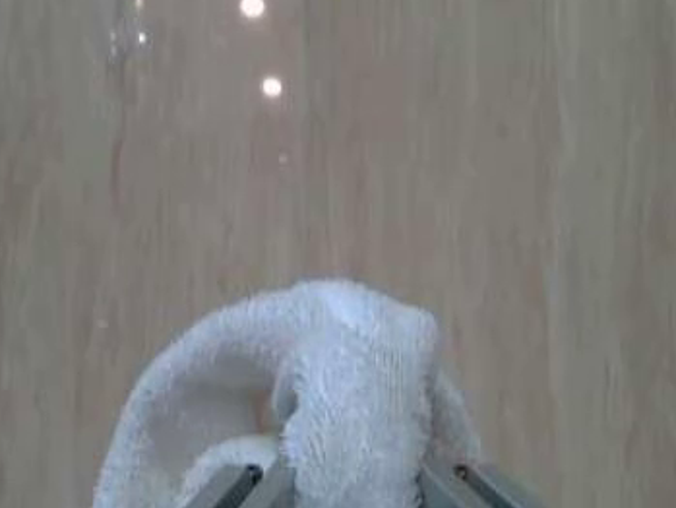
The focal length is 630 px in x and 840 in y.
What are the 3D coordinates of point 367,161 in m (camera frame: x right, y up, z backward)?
(0.015, 0.035, -0.319)

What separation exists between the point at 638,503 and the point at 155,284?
0.831 ft

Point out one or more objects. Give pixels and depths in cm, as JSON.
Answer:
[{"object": "towel", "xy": [310, 388], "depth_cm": 18.6}]

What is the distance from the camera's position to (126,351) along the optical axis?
0.30m

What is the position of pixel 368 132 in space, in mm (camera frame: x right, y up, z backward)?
(16, 46, -320)

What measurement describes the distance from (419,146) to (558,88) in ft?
0.25

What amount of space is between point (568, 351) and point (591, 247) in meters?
0.04

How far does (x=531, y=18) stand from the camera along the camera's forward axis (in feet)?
1.08

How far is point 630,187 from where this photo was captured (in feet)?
1.08

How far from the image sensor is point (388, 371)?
188 mm

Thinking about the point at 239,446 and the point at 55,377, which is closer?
the point at 239,446

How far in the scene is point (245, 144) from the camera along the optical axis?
1.032 feet

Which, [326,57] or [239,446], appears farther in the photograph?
[326,57]

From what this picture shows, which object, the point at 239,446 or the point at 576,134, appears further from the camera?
the point at 576,134

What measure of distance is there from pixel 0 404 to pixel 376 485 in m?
0.21

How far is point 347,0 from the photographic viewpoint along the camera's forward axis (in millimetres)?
323

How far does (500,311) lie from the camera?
319 mm

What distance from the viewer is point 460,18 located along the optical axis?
0.33m
